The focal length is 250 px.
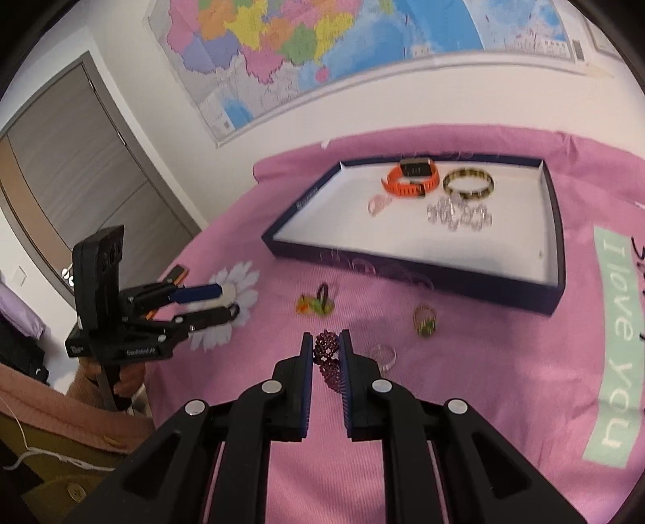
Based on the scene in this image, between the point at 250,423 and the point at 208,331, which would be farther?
the point at 208,331

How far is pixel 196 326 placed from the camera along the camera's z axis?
0.20 metres

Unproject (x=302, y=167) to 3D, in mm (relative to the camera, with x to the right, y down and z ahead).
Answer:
(-49, -249, 512)

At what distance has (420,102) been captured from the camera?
28.6 centimetres

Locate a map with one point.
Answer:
(302, 53)

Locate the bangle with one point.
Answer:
[469, 184]

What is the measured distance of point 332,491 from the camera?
0.11m

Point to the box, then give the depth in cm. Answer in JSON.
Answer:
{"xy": [403, 274], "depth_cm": 18.2}

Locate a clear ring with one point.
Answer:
(383, 355)

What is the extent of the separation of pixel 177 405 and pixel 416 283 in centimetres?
25.8

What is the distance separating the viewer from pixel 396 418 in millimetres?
62

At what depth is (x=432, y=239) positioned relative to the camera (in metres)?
0.21

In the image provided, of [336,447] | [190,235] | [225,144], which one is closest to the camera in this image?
[336,447]

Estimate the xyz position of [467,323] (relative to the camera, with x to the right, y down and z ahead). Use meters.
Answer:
(0.097, 0.030, 0.145)

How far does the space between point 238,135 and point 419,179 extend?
56.7 cm

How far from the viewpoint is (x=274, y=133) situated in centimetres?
52.0

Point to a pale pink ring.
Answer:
(378, 204)

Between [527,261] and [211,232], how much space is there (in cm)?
53.7

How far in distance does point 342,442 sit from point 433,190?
0.868ft

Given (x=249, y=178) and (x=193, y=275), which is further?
(x=249, y=178)

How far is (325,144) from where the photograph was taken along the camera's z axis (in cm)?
44.6

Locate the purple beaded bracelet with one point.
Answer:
(327, 359)

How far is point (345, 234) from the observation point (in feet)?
0.88
